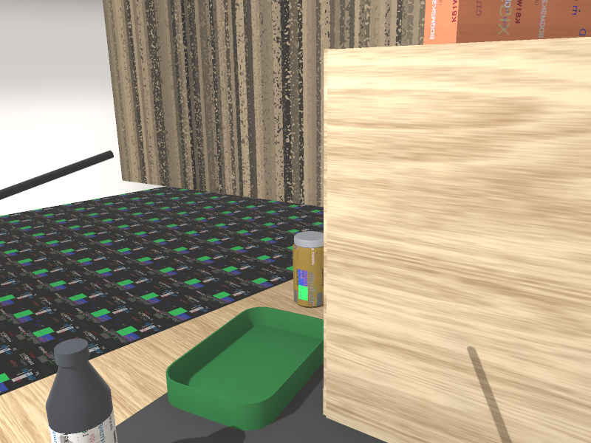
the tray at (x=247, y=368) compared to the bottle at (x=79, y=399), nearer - the bottle
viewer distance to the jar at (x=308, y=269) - 94.9 centimeters
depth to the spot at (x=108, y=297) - 272.9 centimeters
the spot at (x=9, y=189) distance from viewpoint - 29.5 centimeters
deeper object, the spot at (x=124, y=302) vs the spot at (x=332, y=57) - the spot at (x=124, y=302)
